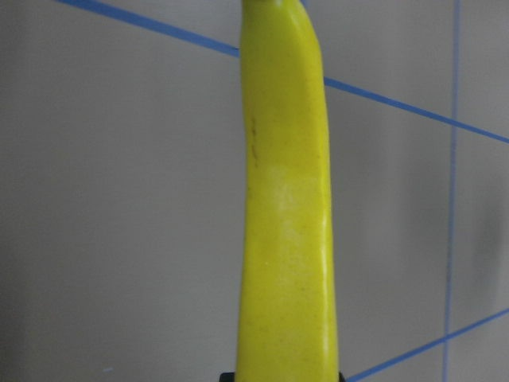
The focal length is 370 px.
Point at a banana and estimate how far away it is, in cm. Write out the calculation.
Position in the image: (287, 344)
Opposite edges: (246, 191), (329, 191)
Span in pixels = 329 - 246 = 83 px
Real span ≈ 3.3 cm
Distance = focal length × real span / span in pixels = 370 × 3.3 / 83 = 14.7 cm
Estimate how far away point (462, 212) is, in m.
0.727
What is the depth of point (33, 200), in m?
0.279
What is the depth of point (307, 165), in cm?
14.6
